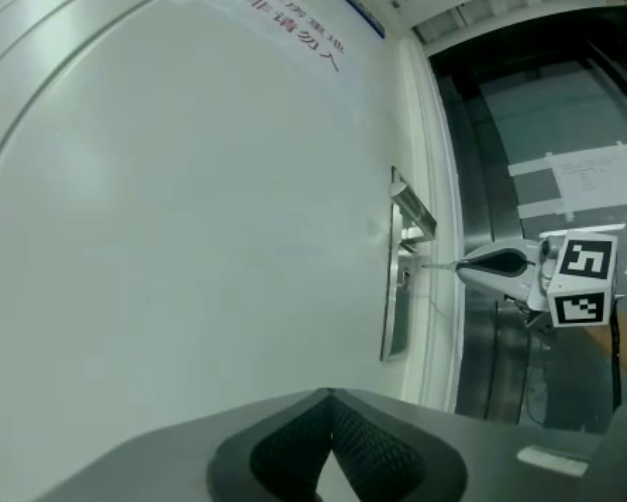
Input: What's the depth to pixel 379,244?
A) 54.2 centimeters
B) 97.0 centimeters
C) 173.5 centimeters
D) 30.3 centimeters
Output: D
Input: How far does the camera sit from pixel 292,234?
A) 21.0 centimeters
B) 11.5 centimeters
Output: A
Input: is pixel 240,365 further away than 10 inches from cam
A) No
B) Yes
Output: A
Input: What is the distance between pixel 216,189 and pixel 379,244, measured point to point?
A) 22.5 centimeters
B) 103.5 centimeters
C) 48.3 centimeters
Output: A
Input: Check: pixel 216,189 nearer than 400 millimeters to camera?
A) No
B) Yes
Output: B
